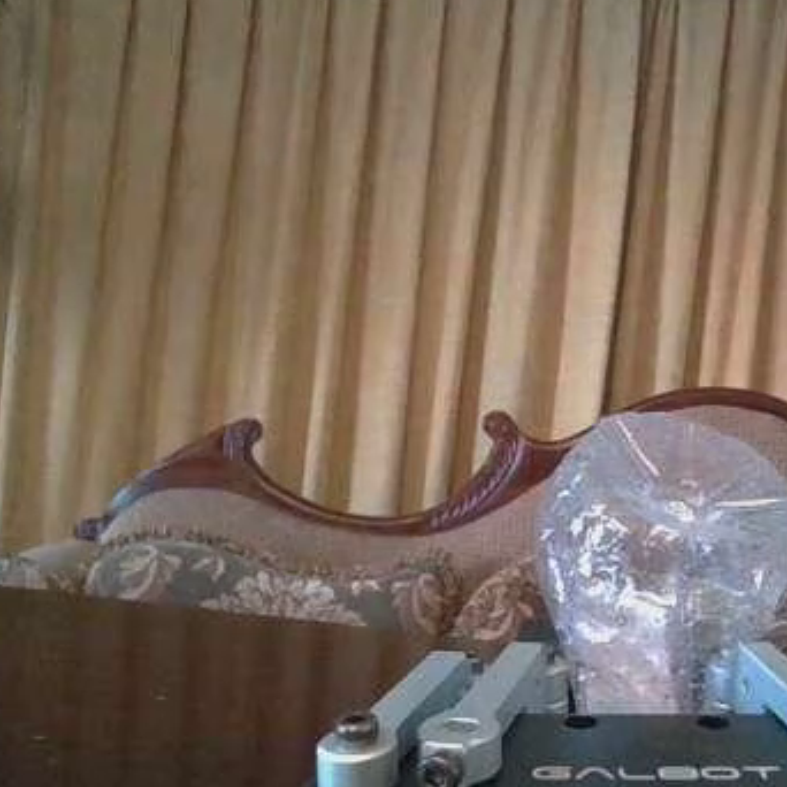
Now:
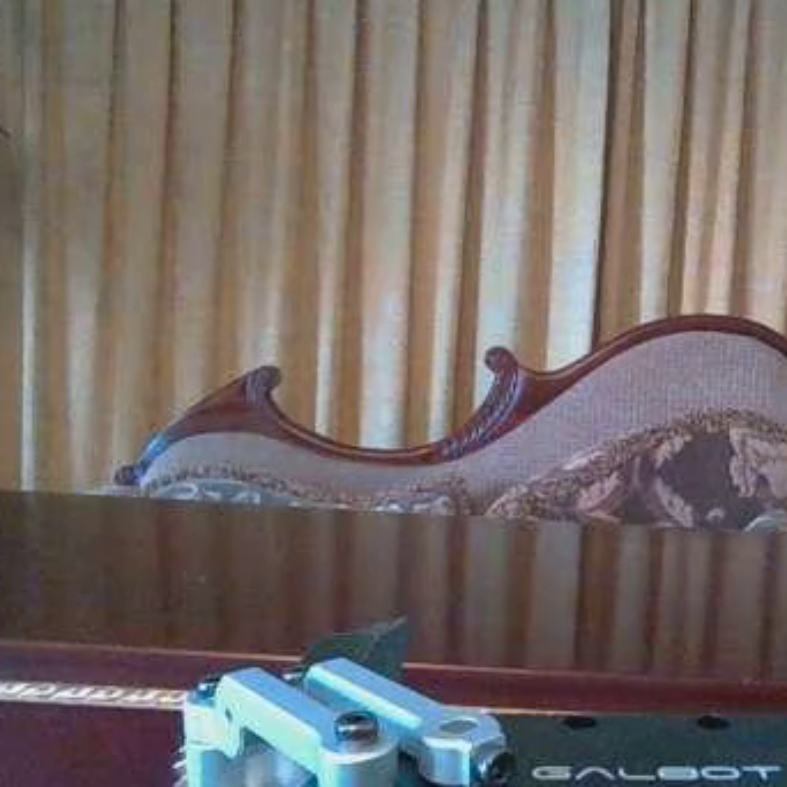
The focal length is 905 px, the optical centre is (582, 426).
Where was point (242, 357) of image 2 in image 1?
[230, 407]
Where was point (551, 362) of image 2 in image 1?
[556, 431]
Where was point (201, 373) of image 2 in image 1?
[186, 422]
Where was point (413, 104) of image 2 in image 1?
[427, 150]
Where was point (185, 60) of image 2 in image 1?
[193, 95]
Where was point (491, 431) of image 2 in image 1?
[486, 502]
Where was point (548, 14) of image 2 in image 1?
[574, 65]
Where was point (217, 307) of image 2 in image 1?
[208, 351]
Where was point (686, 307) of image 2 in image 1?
[704, 379]
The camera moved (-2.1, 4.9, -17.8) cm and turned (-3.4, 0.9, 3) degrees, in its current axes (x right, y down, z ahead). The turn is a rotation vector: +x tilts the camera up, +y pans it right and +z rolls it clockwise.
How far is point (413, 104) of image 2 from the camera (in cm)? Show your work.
Same point in image 1: (427, 150)
Lens distortion: small
With the camera's turn undone = (427, 150) rotated by (3.4, -0.9, -3) degrees = (393, 98)
Shift in x = 393 - 413 = -20 px
Pixels from centre = 393 - 582 = -189 px
Depth = (focal length * move right - pixels from centre * move ahead) / shift = (905 * (-2.1) - (-189) * (-17.8)) / (-20) = (-1900.5 - 3364.2) / (-20) = -5264.7 / (-20) = 263.2 cm
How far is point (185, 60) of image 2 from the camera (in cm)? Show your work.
Same point in image 1: (193, 95)
Lens distortion: small
With the camera's turn undone = (193, 95) rotated by (3.4, -0.9, -3) degrees = (148, 52)
Shift in x = 148 - 185 = -37 px
Pixels from centre = 148 - 582 = -434 px
Depth = (focal length * move right - pixels from centre * move ahead) / shift = (905 * (-2.1) - (-434) * (-17.8)) / (-37) = (-1900.5 - 7725.2) / (-37) = -9625.7 / (-37) = 260.2 cm
